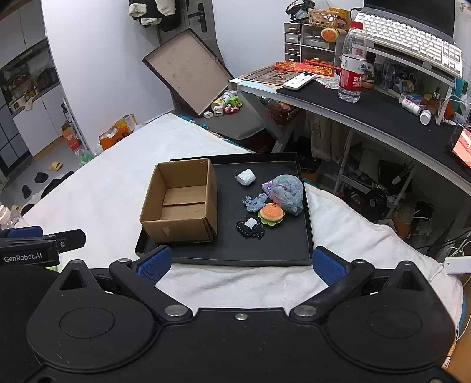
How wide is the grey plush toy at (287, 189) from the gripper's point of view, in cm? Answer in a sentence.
For the grey plush toy at (287, 189), the width is 7.6 cm.

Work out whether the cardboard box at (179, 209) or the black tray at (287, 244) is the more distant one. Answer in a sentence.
When the cardboard box at (179, 209) and the black tray at (287, 244) are compared by camera distance, the farther is the cardboard box.

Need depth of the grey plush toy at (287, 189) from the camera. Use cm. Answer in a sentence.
From the viewpoint of this photo, the grey plush toy at (287, 189) is 51.9 cm away.

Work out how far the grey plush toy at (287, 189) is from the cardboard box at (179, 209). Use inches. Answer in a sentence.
Taking depth into account, the grey plush toy at (287, 189) and the cardboard box at (179, 209) are 11.4 in apart.

